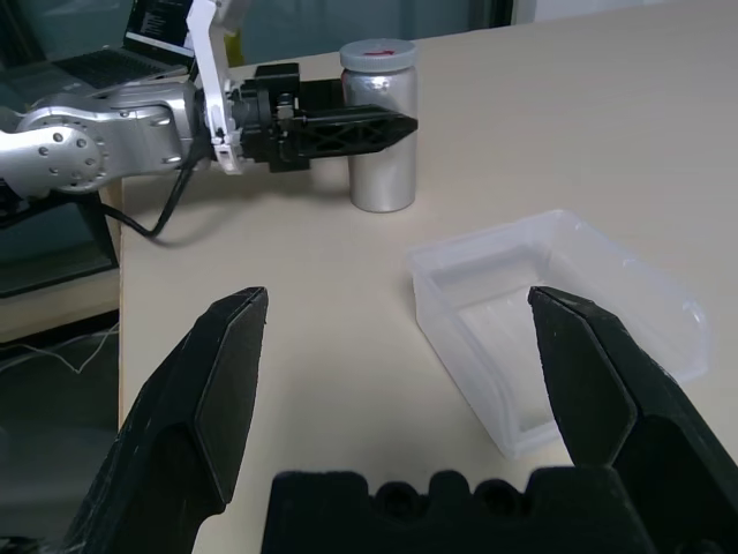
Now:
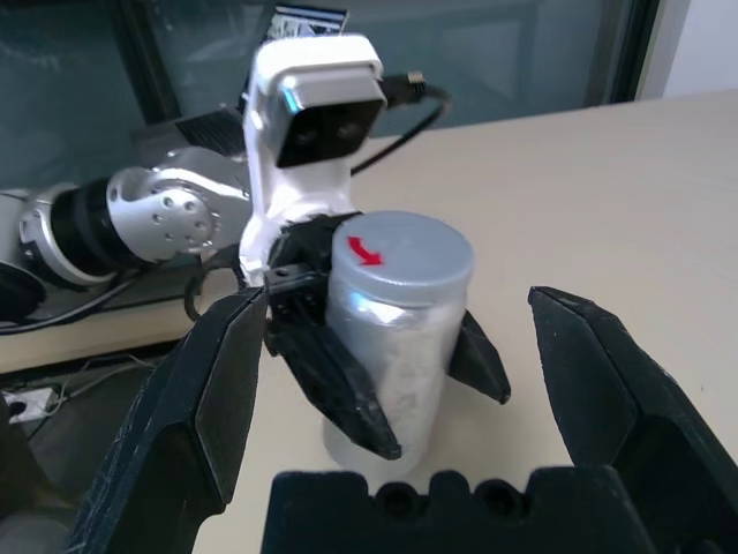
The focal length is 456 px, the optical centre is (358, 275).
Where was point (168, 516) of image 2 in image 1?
on the gripper
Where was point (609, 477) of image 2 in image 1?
on the gripper
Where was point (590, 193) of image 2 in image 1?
[492, 86]
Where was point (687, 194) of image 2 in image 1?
[569, 81]
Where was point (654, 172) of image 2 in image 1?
[540, 70]
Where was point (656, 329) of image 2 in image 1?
[563, 160]
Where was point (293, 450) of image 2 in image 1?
[272, 272]
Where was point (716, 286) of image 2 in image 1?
[601, 132]
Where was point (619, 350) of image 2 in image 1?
on the gripper
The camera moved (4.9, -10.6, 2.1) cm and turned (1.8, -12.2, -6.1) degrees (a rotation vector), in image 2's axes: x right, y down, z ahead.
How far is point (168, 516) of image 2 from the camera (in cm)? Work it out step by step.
In image 1: it moves with the camera, so can't triangulate
Depth ~ 7.2 cm
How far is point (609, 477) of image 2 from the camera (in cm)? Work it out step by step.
In image 1: it moves with the camera, so can't triangulate
Depth ~ 6.1 cm
